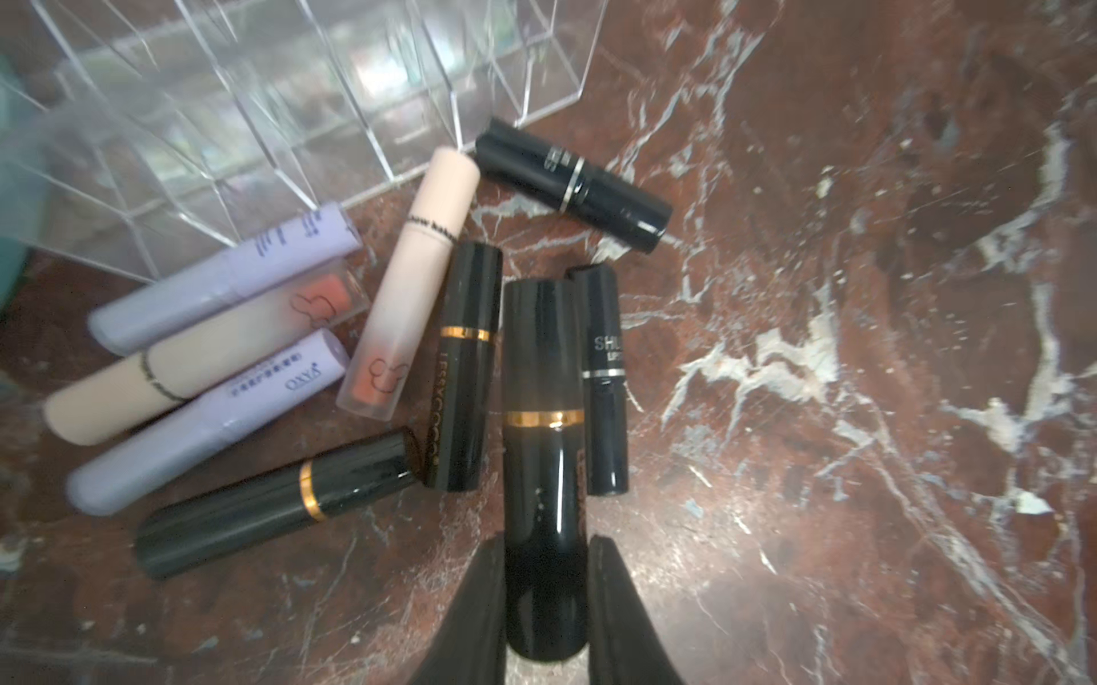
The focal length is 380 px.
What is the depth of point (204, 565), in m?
0.128
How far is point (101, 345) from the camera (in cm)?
13.1
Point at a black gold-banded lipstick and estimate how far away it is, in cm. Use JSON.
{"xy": [196, 531], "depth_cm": 11.3}
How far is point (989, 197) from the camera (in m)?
0.188
